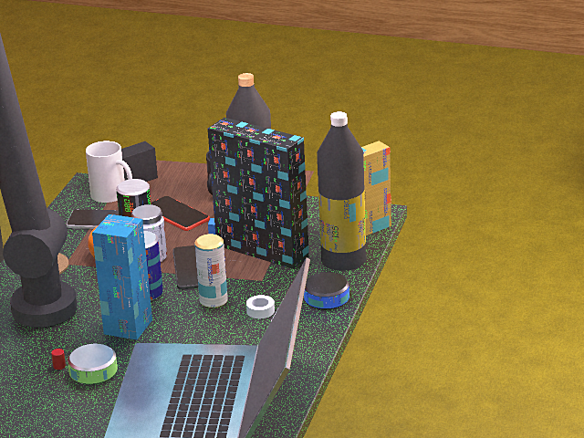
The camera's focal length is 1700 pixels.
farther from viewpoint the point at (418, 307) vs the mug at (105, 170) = the point at (418, 307)
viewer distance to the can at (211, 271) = 3.14 metres
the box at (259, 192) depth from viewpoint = 3.26 metres
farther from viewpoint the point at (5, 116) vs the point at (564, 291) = the point at (564, 291)
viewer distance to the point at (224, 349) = 3.04 metres
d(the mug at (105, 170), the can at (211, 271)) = 0.50 metres
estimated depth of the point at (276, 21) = 6.01 metres
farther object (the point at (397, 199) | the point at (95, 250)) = the point at (397, 199)
